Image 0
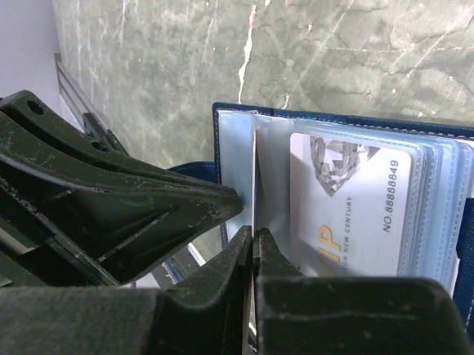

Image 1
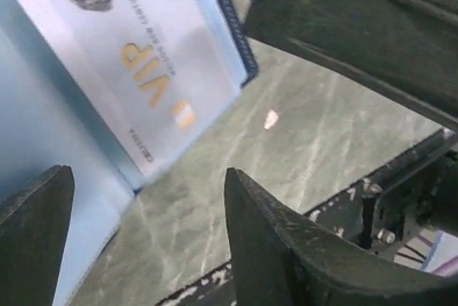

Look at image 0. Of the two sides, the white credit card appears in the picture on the right.
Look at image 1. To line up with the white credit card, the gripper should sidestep left.
